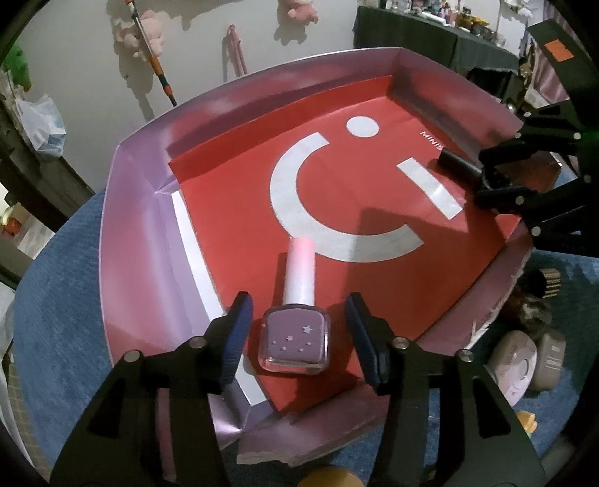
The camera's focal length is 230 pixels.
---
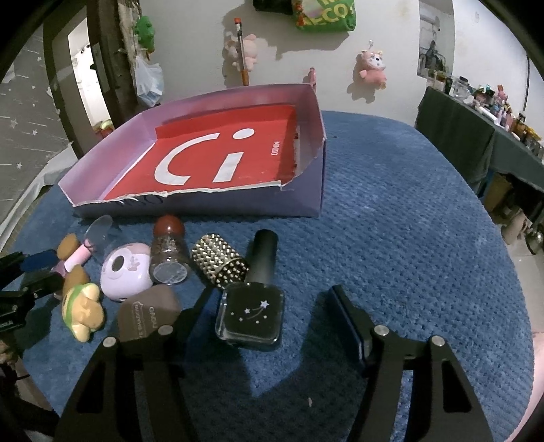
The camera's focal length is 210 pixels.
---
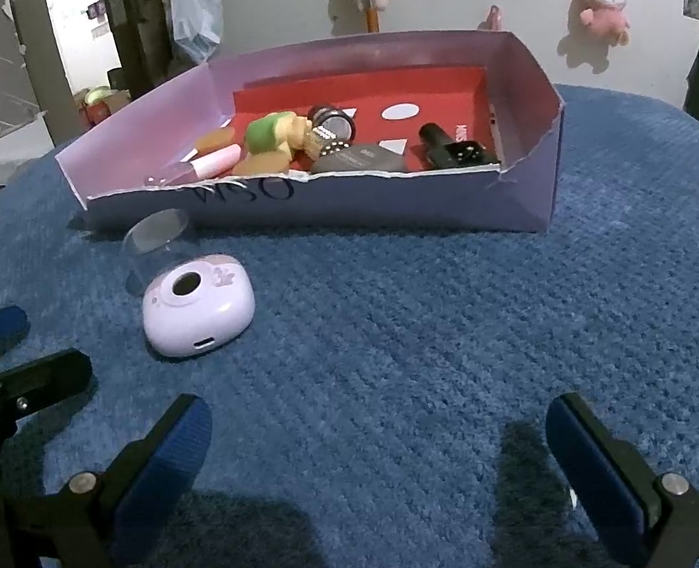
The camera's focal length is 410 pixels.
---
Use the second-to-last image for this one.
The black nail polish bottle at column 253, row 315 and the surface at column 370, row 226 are 4.5 inches apart.
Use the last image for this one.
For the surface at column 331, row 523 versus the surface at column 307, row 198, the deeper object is the surface at column 307, row 198.
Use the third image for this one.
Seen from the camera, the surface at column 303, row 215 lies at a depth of 8.3 inches.
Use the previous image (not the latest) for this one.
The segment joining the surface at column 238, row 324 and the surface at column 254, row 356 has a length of 1.0 inches.
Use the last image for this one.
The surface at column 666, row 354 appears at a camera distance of 4.8 inches.
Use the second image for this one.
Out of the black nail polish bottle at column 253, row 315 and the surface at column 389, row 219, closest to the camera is the black nail polish bottle at column 253, row 315.
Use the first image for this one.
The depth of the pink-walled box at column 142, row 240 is 5.3 inches.
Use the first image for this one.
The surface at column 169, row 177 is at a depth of 7.4 inches.
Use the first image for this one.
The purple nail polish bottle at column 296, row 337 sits 4.1 inches from the camera.
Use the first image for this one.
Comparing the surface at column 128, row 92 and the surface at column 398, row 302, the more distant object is the surface at column 128, row 92.
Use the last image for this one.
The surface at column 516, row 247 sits 7.2 inches from the camera.
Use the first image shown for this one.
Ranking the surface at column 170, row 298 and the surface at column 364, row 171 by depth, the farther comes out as the surface at column 364, row 171.
